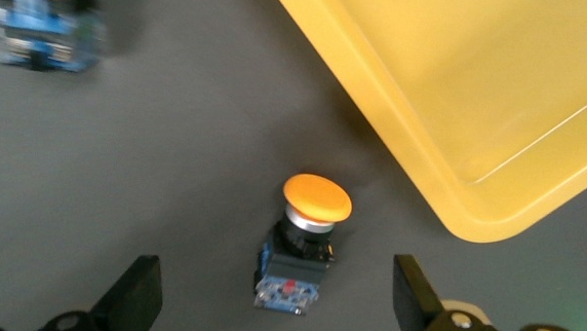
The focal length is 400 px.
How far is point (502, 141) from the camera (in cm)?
23.8
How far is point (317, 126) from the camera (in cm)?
22.2
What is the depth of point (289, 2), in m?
0.175
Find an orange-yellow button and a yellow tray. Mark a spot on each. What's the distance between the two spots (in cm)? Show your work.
Orange-yellow button: pixel (318, 198), depth ≈ 20.7 cm
Yellow tray: pixel (458, 3), depth ≈ 20.9 cm
Gap across the image ≈ 12.7 cm
Depth gap = 20.9 − 20.7 = 0.2 cm
Total distance = √(gap across the image² + depth gap²) = √(12.7² + 0.2²) = 12.7 cm
